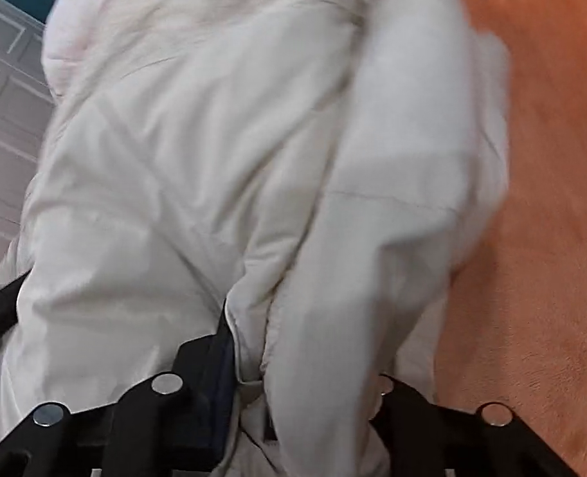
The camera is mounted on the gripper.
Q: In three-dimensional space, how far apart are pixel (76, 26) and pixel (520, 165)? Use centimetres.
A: I get 105.1 cm.
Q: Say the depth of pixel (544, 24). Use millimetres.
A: It's roughly 155 mm from the lens.
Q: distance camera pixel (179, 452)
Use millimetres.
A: Close to 68 mm.
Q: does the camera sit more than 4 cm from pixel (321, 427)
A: yes
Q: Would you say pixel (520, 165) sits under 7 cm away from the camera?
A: no
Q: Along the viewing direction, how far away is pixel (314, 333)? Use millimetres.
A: About 84 mm.
